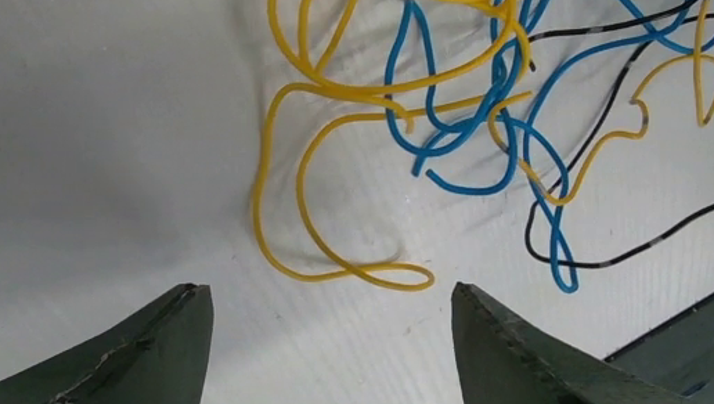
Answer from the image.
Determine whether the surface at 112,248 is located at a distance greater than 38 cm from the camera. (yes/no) No.
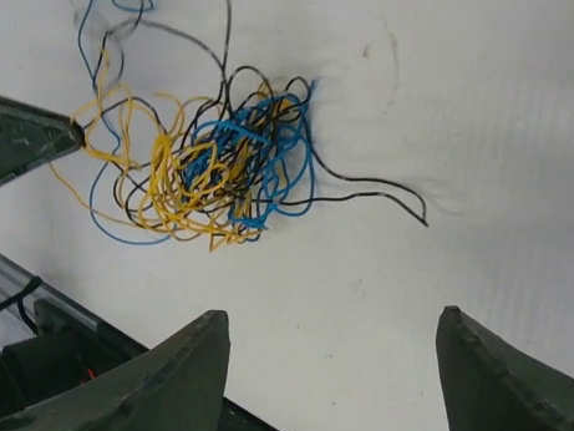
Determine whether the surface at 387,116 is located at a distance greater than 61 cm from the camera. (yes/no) No.
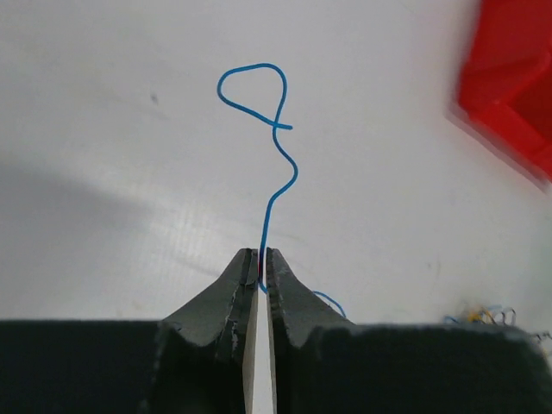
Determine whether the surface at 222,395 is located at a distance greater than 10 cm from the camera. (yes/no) No.
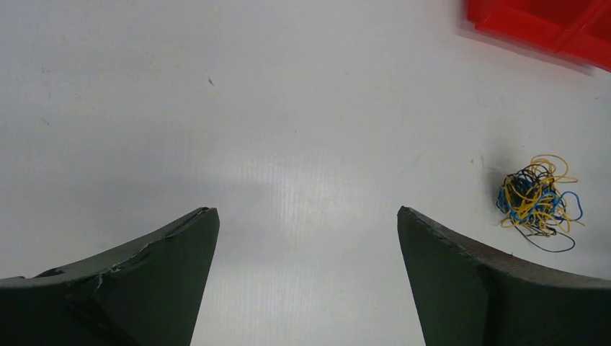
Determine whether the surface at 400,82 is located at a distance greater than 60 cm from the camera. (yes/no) No.
